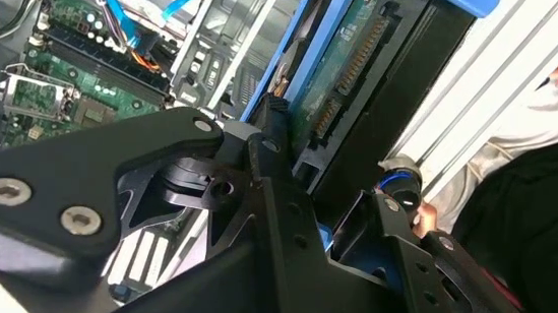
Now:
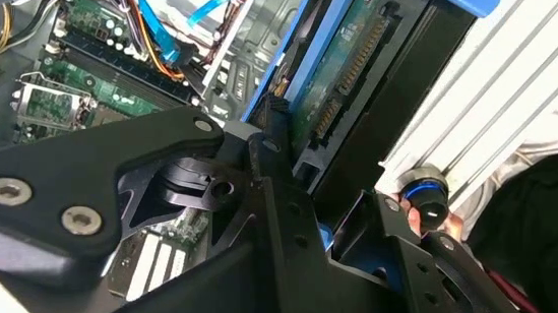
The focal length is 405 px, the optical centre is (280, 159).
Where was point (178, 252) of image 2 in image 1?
[161, 239]
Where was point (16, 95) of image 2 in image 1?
[2, 85]
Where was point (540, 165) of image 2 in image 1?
[521, 159]
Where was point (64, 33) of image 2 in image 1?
[47, 26]
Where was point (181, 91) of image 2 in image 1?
[159, 82]
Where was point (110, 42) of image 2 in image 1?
[91, 35]
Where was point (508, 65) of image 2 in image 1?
[476, 59]
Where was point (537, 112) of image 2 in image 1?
[505, 104]
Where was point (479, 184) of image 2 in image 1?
[453, 174]
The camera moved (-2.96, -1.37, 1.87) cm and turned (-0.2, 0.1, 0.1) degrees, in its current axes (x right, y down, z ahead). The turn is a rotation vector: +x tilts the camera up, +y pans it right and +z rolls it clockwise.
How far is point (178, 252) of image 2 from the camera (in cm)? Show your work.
Same point in image 1: (161, 239)
Lens distortion: small
With the camera's turn undone = (161, 239) rotated by (0.2, -0.1, -0.1) degrees = (160, 238)
Shift in x = 160 - 178 = -18 px
Pixels from centre = 160 - 280 = -120 px
Depth = (focal length * move right - pixels from centre * move ahead) / shift = (405 * (-2.96) - (-120) * 1.87) / (-18) = (-1198.8 - (-224.4)) / (-18) = -974.4 / (-18) = 54.1 cm
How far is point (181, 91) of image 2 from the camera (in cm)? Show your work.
Same point in image 1: (159, 82)
Lens distortion: small
With the camera's turn undone = (159, 82) rotated by (0.2, -0.1, -0.1) degrees = (158, 81)
Shift in x = 158 - 181 = -23 px
Pixels from centre = 158 - 280 = -122 px
Depth = (focal length * move right - pixels from centre * move ahead) / shift = (405 * (-2.96) - (-122) * 1.87) / (-23) = (-1198.8 - (-228.14)) / (-23) = -970.66 / (-23) = 42.2 cm
